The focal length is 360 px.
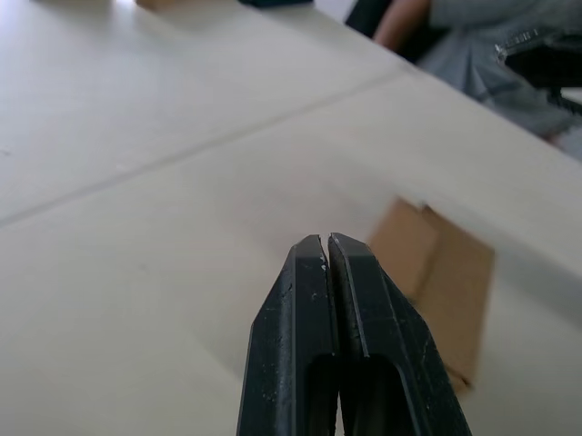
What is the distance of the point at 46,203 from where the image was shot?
213 mm

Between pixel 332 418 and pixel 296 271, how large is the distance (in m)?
0.03

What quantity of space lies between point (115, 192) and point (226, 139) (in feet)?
0.35

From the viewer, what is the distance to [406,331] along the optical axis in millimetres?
62

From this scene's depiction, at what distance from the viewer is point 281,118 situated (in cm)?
35.4

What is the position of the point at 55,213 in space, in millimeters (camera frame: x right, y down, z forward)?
(-140, -3, 214)

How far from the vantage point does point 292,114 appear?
365 millimetres

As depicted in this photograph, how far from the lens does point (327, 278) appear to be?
0.07 m

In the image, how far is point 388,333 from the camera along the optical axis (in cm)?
6.0

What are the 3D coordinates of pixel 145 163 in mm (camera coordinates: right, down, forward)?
(-103, -39, 258)

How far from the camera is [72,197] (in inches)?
8.77

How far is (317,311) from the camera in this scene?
0.06 metres

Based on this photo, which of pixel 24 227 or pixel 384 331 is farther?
pixel 24 227

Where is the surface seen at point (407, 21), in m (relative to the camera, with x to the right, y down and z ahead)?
(0.293, -0.485, 0.876)

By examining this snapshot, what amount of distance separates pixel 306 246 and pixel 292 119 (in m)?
0.29

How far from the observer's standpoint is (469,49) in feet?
2.79
